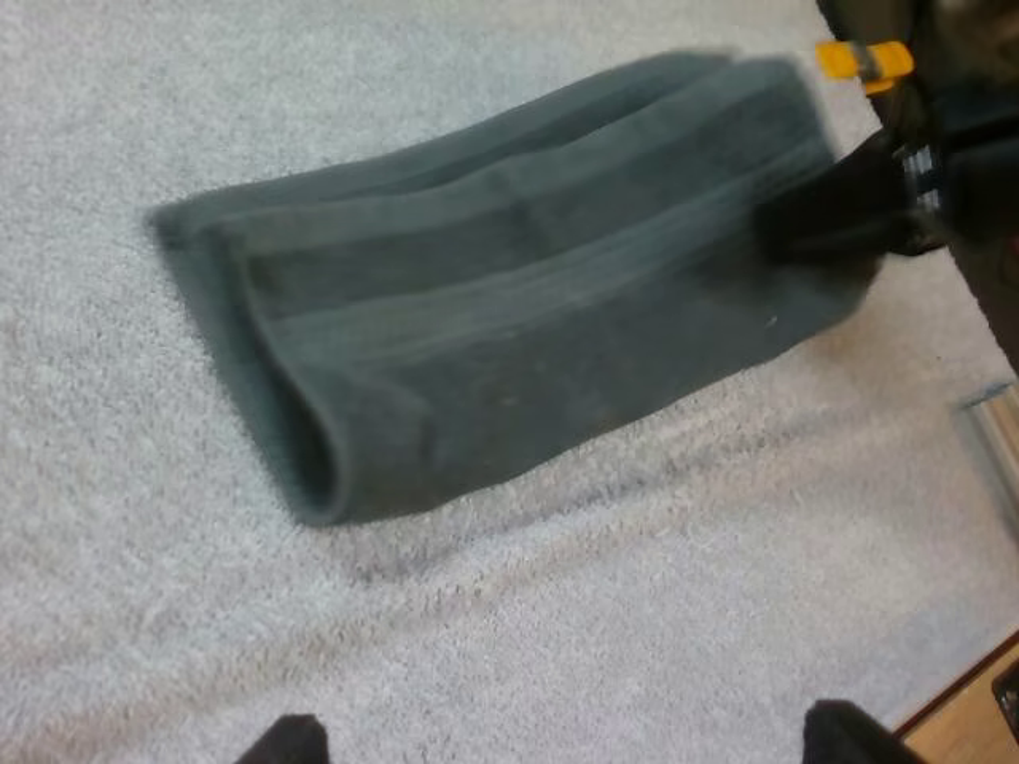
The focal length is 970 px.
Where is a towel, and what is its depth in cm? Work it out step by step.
Pixel: (511, 335)
Edges: (471, 125), (587, 439)
Apparent size = sqrt((587 - 471)**2 + (439 - 125)**2) = 335 px
True size ~ 12.9 cm
Distance from the camera = focal length * true size / apparent size = 970 * 12.9 / 335 = 37.4 cm
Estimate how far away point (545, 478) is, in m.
0.340
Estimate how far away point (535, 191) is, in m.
0.378
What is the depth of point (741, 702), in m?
0.353
